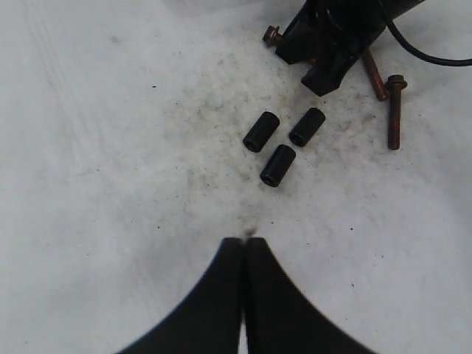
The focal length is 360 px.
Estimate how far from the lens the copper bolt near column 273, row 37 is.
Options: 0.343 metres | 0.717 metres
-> 0.343 metres
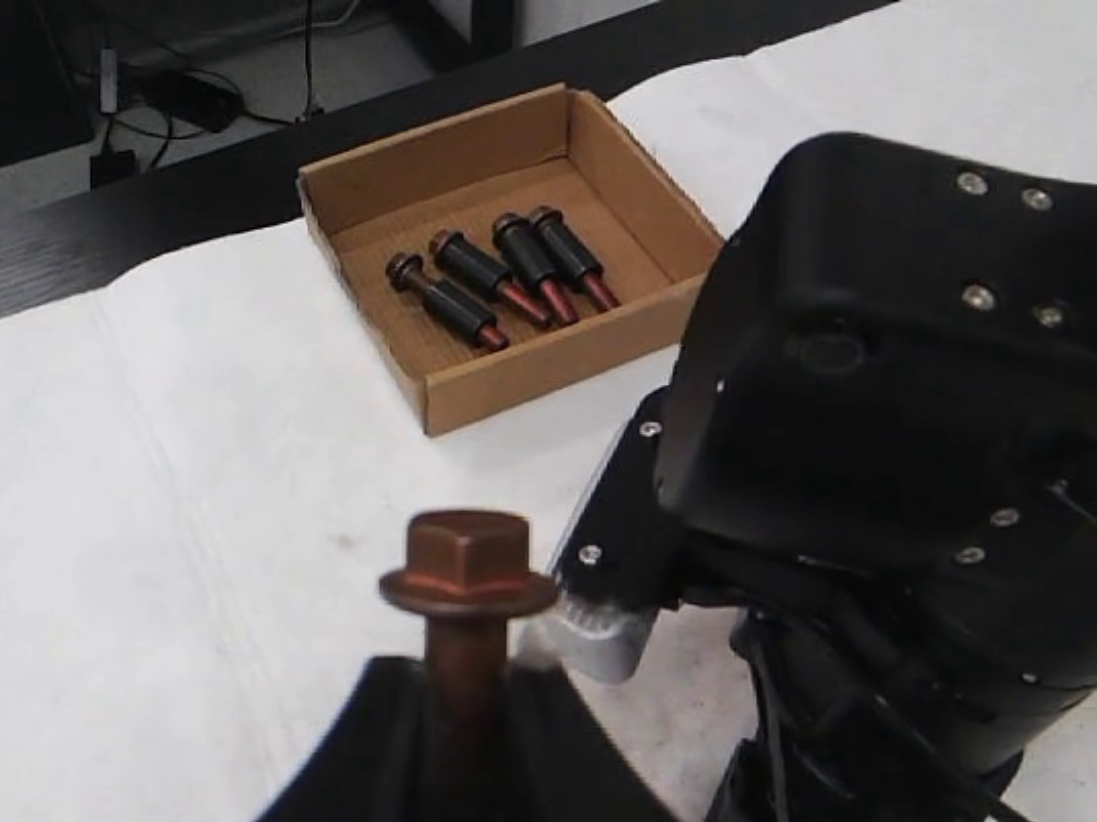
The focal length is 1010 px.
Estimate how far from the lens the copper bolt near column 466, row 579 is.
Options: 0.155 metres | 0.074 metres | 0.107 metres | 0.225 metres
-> 0.107 metres
